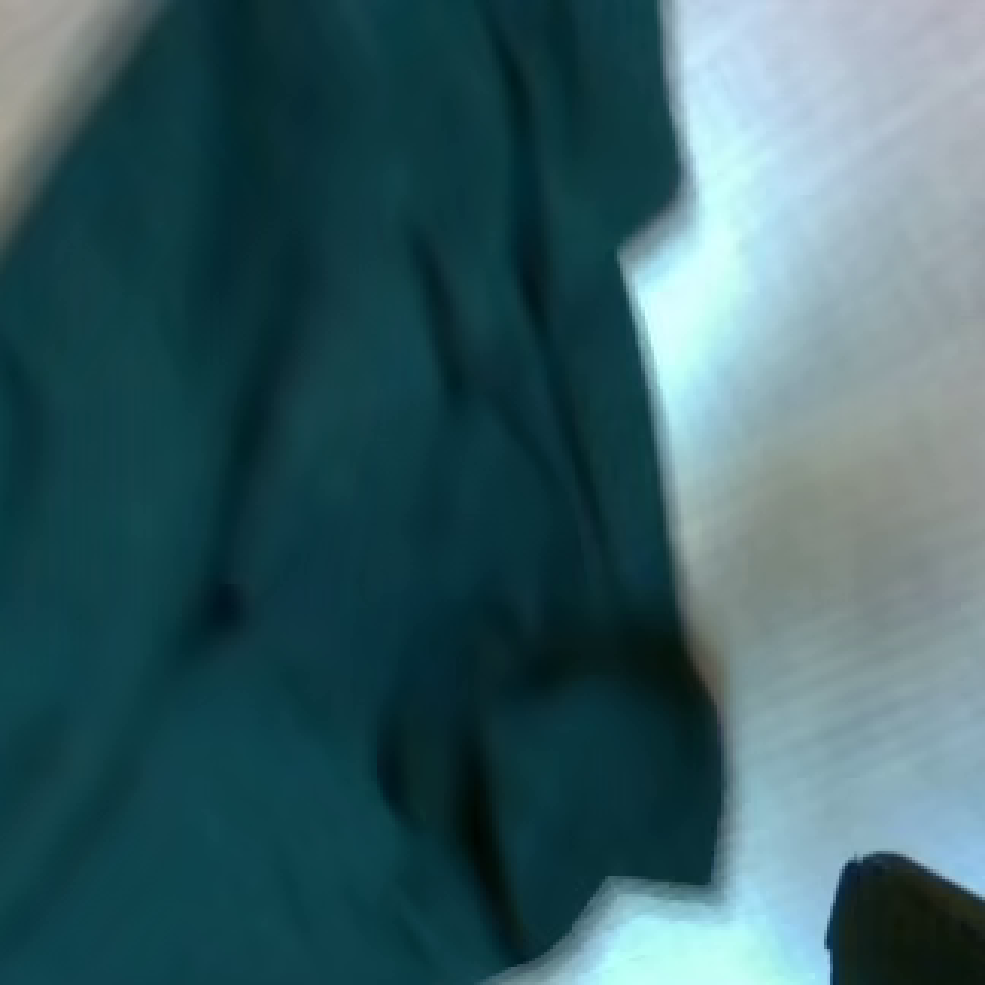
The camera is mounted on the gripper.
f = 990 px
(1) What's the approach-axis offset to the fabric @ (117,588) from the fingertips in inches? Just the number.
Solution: 7.8
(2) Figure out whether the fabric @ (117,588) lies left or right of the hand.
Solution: left
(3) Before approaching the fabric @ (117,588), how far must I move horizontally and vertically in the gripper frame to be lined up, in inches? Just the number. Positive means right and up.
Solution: -3.1, -2.7
